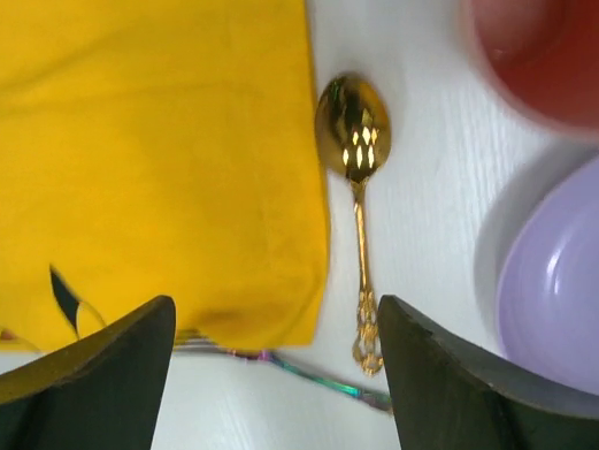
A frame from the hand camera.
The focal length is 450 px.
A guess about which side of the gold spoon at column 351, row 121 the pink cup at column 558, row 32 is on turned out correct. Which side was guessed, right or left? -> right
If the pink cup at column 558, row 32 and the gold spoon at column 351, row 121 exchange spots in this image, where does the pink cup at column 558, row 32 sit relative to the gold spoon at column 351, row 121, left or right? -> left
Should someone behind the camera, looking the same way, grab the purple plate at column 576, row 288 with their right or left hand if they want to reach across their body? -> left
